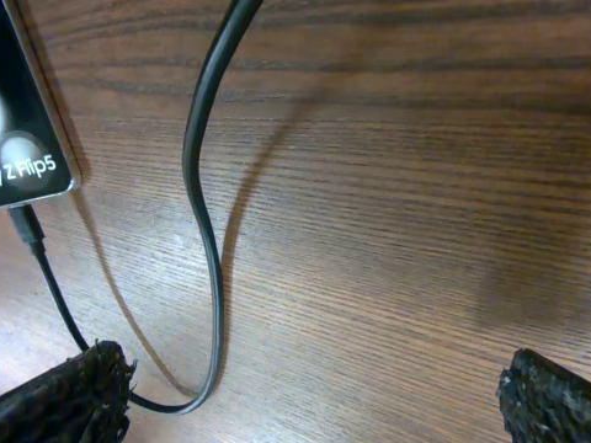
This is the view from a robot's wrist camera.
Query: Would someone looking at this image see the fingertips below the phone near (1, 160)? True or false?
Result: true
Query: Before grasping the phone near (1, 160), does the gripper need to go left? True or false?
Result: true
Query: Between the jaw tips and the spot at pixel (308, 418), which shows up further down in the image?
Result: the spot at pixel (308, 418)
